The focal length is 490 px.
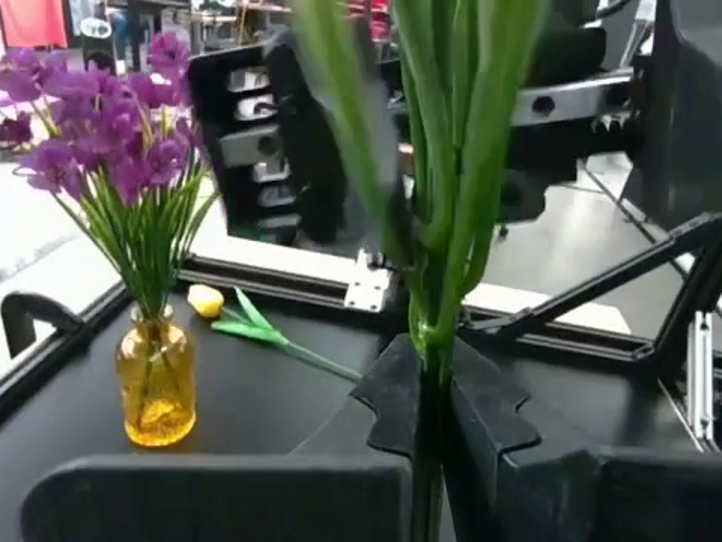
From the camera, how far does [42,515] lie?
1.43 inches

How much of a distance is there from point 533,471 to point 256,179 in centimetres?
12.8

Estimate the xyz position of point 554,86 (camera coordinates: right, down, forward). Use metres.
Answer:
(0.055, -0.052, 0.136)

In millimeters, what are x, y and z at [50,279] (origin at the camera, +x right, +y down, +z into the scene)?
(-1359, 36, 2185)

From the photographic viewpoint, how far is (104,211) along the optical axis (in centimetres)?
33.0

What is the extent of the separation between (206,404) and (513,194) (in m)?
0.433

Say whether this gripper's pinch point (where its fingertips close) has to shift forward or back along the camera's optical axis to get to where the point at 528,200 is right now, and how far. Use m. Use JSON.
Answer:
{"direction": "forward", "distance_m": 0.049}

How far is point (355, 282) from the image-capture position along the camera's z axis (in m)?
0.717

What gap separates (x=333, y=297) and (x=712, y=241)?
479 millimetres

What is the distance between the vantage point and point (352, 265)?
782 mm

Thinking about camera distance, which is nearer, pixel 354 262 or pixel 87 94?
pixel 87 94

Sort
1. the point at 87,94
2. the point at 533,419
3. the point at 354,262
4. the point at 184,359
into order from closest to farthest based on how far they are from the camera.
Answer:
1. the point at 533,419
2. the point at 87,94
3. the point at 184,359
4. the point at 354,262

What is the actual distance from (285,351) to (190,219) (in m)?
0.271

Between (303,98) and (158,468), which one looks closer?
(158,468)

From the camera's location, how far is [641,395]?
600 mm

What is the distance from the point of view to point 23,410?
0.468 metres

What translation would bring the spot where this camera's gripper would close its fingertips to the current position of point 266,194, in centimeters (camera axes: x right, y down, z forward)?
(-4.5, -4.4, 5.0)

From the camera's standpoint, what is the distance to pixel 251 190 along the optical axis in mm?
158

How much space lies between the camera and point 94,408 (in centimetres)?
47.9

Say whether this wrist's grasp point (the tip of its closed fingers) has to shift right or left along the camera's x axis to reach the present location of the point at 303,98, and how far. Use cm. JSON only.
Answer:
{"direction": "left", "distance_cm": 3.0}

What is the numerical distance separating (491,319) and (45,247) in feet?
7.998

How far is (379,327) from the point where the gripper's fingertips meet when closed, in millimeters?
555

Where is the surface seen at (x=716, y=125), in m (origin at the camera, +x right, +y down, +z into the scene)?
(0.071, -0.029, 0.093)

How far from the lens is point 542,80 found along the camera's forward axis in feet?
0.449

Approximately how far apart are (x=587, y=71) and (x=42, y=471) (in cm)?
48.5

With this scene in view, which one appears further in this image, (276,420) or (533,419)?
(276,420)

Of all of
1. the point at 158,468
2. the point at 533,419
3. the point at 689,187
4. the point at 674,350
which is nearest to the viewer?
the point at 158,468
